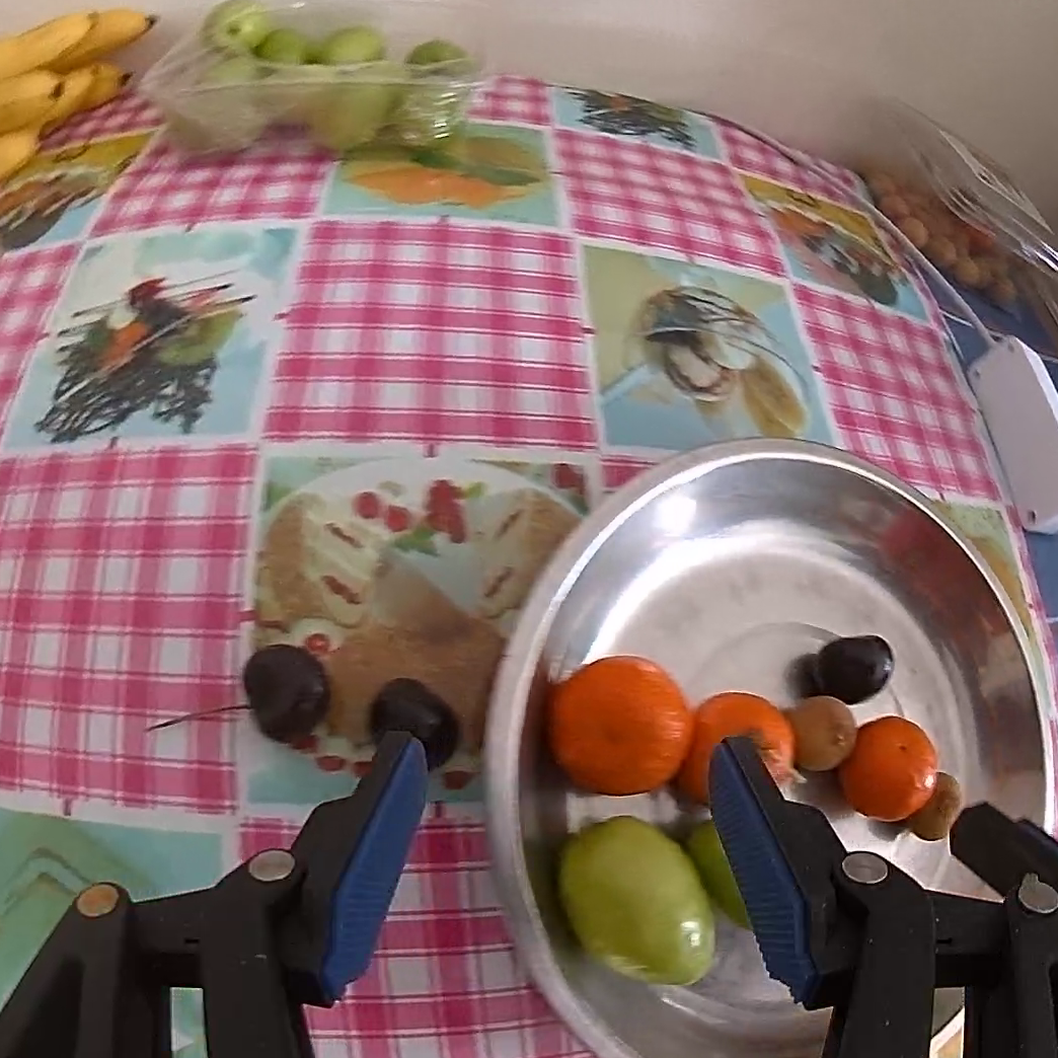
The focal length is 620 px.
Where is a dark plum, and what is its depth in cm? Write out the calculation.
Position in the image: (417, 714)
Edges: (373, 697), (460, 744)
Size in the image = sqrt((460 - 373)**2 + (744 - 697)**2) = 99 px
Physical size ~ 2.7 cm
Distance = focal length * physical size / size in the image = 620 * 2.7 / 99 = 16.9 cm
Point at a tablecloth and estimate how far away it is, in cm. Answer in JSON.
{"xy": [430, 314], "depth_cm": 23.5}
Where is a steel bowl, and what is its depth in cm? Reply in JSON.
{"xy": [905, 560], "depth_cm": 23.4}
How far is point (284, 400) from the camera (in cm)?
20.6
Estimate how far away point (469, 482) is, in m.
0.21
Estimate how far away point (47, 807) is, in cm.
13.8
